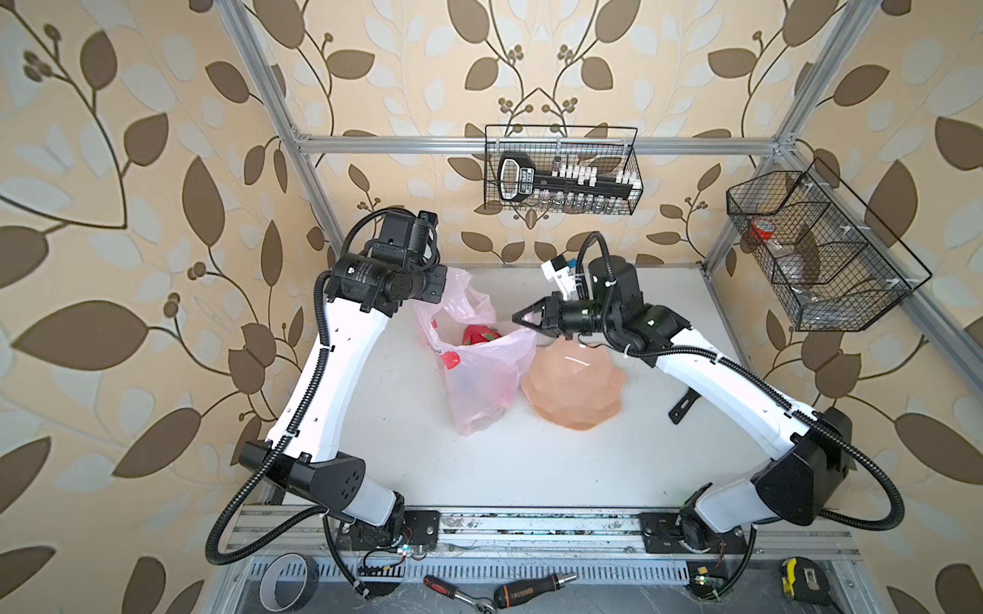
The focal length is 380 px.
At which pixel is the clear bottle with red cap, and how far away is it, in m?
(792, 262), 0.803 m
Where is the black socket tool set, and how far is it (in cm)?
(518, 177), 85.0 cm
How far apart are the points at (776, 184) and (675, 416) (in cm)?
63.3
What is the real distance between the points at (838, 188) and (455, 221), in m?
0.91
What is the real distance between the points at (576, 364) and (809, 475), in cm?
58.4
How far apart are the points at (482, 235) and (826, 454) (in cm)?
95.4
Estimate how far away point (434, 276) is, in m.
0.63
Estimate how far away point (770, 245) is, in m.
0.84
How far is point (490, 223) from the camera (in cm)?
113.7
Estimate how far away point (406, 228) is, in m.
0.50
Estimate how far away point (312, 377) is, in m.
0.41
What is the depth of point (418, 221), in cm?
52.1
